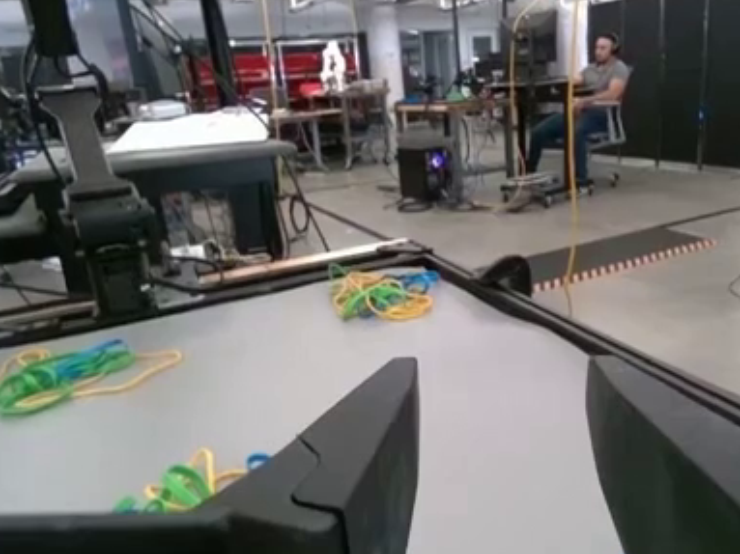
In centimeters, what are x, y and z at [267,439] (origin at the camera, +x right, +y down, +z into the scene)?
(-7.1, 11.6, 46.0)

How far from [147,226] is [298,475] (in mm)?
685

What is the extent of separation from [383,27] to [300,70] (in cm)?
74.4

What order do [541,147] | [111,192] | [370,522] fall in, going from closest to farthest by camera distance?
1. [370,522]
2. [111,192]
3. [541,147]

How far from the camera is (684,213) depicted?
12.606ft

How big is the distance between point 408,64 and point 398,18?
369 mm

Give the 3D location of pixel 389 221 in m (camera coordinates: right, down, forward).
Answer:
(0.146, -0.385, 4.359)

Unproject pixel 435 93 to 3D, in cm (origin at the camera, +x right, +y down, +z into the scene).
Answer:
(54.0, -147.6, 504.3)

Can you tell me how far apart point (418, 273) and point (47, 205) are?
23.99 inches

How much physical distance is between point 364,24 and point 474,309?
15.978 ft

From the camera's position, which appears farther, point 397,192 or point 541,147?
point 397,192

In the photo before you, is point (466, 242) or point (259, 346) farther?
point (466, 242)

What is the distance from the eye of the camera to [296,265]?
32.38 inches

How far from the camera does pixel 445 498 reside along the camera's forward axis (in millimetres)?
366

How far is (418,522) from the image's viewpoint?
0.350 m

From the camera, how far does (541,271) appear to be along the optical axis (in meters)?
3.081

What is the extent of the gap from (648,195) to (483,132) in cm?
143.6

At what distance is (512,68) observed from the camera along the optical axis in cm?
424.5

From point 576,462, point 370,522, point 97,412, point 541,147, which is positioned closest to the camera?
point 370,522

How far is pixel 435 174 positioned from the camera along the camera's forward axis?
4.571 metres

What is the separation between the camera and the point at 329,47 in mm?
4956

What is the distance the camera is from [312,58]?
5050 millimetres
